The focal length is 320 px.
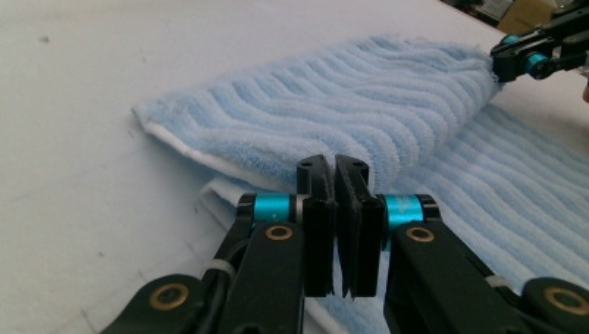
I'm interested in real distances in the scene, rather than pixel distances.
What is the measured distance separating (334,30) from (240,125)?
0.648 ft

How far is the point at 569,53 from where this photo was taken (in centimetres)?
22.5

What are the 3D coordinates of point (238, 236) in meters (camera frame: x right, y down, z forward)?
(-0.013, 0.017, 0.077)

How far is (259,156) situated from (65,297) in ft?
0.27

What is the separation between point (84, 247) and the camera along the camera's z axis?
119 mm

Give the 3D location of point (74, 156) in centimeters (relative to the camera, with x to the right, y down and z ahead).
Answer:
(-10.0, -0.5, 14.5)

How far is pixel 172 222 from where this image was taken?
13.5cm

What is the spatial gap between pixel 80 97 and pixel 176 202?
3.46 inches

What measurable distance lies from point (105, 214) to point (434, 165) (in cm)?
18.5

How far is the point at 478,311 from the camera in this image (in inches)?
1.97

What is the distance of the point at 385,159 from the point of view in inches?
5.69

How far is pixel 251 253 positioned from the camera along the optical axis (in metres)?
0.06

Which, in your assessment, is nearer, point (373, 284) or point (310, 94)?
point (373, 284)

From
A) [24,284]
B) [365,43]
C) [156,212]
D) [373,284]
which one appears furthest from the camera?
[365,43]

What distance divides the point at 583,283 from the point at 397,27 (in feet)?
1.00

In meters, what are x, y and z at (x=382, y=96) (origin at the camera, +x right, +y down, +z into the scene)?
(0.059, -0.047, 0.211)

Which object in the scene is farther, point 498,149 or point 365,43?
point 365,43

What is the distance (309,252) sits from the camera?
80 millimetres

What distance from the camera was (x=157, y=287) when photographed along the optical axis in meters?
0.06

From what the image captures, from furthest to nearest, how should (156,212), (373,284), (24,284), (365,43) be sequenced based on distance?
(365,43) → (156,212) → (24,284) → (373,284)

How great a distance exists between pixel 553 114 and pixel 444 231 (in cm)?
33.2

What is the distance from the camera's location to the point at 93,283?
0.11 metres

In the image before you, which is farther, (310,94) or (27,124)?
(310,94)
